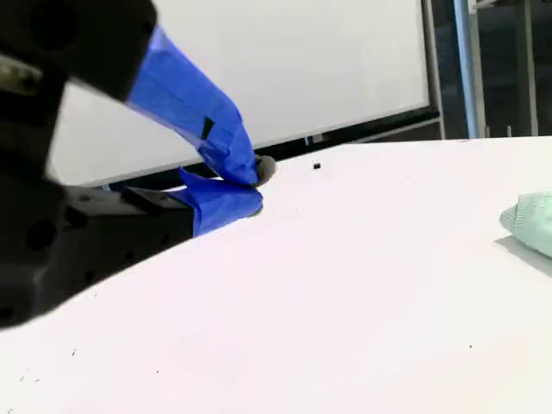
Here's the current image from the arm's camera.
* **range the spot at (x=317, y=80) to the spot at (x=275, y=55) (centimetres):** 11.5
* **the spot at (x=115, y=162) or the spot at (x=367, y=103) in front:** spot at (x=115, y=162)
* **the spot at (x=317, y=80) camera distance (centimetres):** 79.5
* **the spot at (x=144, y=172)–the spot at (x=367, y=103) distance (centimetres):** 55.8
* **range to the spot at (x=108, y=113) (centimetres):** 67.6
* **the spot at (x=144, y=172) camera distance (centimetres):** 72.0
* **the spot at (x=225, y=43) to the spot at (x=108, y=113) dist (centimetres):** 28.2
